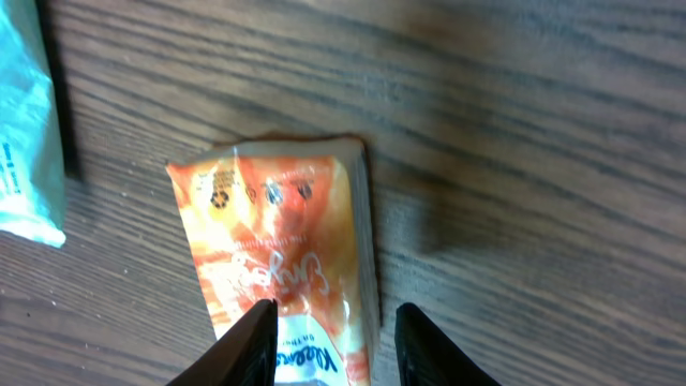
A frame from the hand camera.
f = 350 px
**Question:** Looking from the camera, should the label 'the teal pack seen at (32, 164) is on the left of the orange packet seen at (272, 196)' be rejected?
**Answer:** no

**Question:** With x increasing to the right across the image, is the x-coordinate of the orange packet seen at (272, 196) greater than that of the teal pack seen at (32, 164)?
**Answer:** yes

